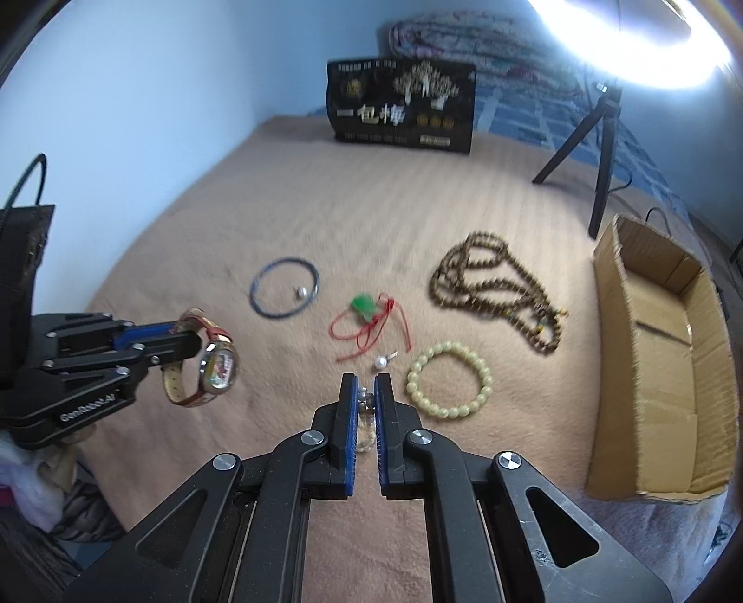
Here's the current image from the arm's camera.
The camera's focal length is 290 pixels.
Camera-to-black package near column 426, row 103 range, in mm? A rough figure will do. approx. 341 mm
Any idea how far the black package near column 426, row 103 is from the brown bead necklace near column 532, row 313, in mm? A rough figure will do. approx. 338 mm
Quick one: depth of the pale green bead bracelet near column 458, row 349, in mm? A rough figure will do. approx. 207 mm
